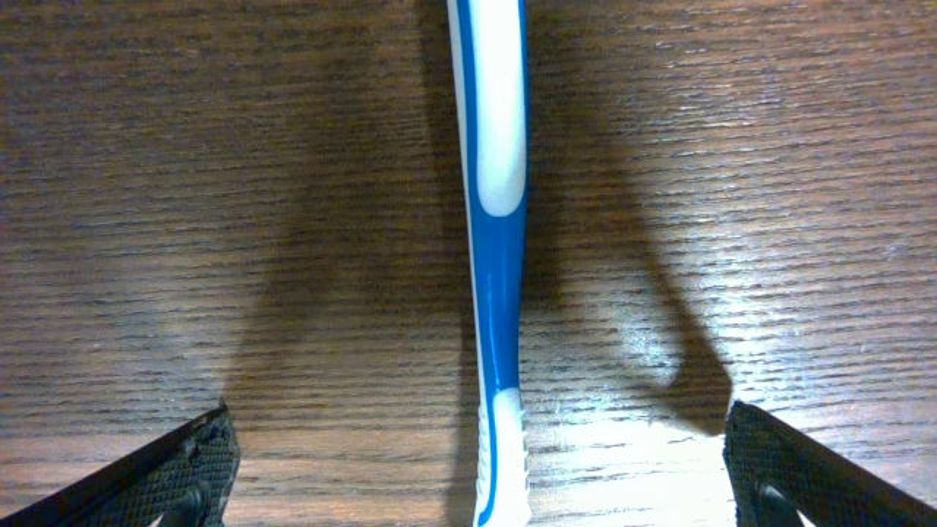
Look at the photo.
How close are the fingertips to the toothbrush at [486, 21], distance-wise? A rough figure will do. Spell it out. seven centimetres
